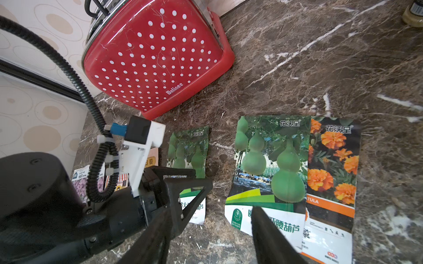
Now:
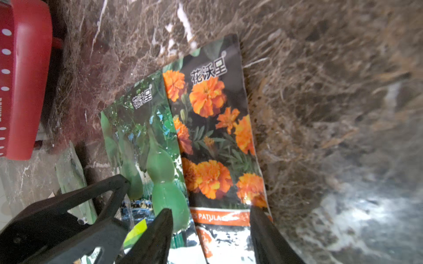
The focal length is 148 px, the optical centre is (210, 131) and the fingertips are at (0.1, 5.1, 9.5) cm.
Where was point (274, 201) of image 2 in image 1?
[357, 201]
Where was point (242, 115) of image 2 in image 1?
[353, 154]
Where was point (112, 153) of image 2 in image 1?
[241, 142]
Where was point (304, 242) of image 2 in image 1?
[371, 227]
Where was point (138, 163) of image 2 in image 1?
[268, 154]
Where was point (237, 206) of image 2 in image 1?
[332, 199]
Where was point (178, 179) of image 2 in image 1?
[301, 173]
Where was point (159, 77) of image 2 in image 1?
[308, 119]
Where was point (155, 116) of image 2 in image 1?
[298, 135]
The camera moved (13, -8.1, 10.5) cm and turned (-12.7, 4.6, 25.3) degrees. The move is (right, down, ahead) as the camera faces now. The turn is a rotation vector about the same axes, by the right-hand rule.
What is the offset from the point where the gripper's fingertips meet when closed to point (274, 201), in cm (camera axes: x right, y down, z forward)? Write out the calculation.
In image 1: (357, 201)
Lens distortion: small
Corrected for the turn = (357, 201) rotated by (12.7, -4.6, -25.3) degrees = (339, 103)
Parallax in y = 103 − 201 = -98 px
Pixels from centre = 103 − 131 = -28 px
Depth = (focal length × move down − pixels from centre × move ahead) / parallax = (148 × (-8.1) − (-28) × 10.5) / (-98) = (-1198.8 − (-294)) / (-98) = -904.8 / (-98) = 9.2 cm
Right of the camera ≈ 4.0 cm
Down from the camera ≈ 4.1 cm
From the fingertips = (right, down, depth) − fingertips = (4.0, 4.1, 9.2) − (0.1, 5.1, 9.5) = (3.9, -1.0, -0.3) cm
Between the fingers? maybe
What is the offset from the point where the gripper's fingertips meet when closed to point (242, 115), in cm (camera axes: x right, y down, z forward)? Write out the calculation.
In image 1: (353, 154)
Lens distortion: small
Corrected for the turn = (353, 154) rotated by (12.7, -4.6, -25.3) degrees = (326, 63)
Parallax in x = 326 − 242 = 84 px
Pixels from centre = 326 − 210 = 116 px
Depth = (focal length × move right − pixels from centre × move ahead) / parallax = (148 × 13 − 116 × 10.5) / 84 = (1924 − 1218) / 84 = 706 / 84 = 8.4 cm
Right of the camera = (x − centre x) × depth / focal length = (242 − 210) × 8.4 / 148 = 1.8 cm
Down from the camera = (y − centre y) × depth / focal length = (115 − 131) × 8.4 / 148 = -0.9 cm
From the fingertips = (right, down, depth) − fingertips = (1.8, -0.9, 8.4) − (0.1, 5.1, 9.5) = (1.7, -6.0, -1.1) cm
Between the fingers? no
